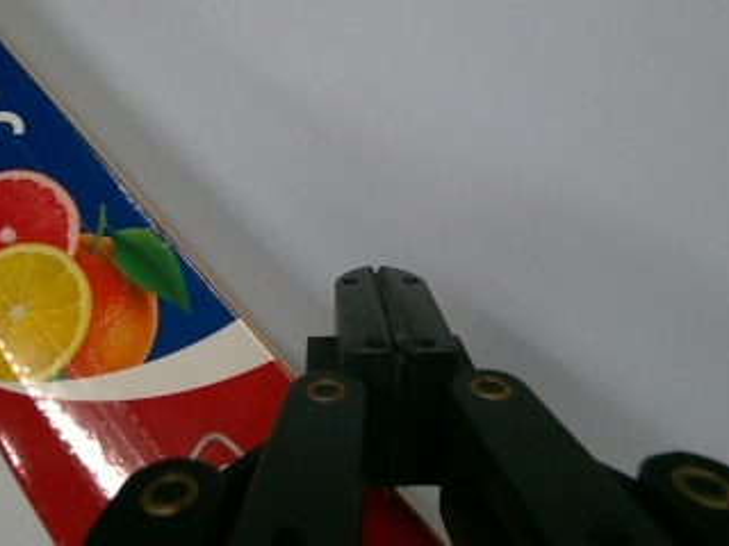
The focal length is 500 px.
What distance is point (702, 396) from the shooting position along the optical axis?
146 millimetres

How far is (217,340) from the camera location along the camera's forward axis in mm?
91

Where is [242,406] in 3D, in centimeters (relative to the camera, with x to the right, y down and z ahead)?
(-2.2, 2.4, 8.7)

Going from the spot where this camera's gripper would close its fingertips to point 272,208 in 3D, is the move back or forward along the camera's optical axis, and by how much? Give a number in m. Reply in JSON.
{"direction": "forward", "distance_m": 0.056}

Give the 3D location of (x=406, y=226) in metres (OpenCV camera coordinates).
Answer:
(0.014, -0.015, 0.165)

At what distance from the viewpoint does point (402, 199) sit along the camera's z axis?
168 millimetres

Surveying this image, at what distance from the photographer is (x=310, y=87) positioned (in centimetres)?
18.4

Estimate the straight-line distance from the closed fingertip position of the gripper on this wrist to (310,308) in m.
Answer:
0.049

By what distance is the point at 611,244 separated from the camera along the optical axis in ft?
0.528

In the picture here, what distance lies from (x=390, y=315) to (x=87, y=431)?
59 millimetres

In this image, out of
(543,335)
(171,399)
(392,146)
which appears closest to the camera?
(171,399)

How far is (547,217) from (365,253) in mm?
60

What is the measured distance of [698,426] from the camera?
143 millimetres

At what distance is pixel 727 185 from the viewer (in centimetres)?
16.7

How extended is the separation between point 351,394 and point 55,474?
0.059 meters

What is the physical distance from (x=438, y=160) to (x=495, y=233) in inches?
1.28

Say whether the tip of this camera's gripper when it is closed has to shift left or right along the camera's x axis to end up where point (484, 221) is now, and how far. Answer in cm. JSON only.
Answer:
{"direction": "right", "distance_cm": 3.7}

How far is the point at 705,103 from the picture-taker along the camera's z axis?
0.177m

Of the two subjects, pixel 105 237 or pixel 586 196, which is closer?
pixel 105 237

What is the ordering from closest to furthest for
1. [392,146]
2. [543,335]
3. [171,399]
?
[171,399]
[543,335]
[392,146]

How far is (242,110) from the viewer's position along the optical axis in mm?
182

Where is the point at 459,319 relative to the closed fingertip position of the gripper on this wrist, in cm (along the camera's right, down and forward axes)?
(2.7, 0.8, 4.2)

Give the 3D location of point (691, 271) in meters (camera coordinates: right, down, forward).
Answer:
(0.100, 0.000, 0.157)

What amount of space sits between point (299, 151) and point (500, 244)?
7.6 centimetres

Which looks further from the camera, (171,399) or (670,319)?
(670,319)

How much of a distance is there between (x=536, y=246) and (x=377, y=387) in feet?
0.338
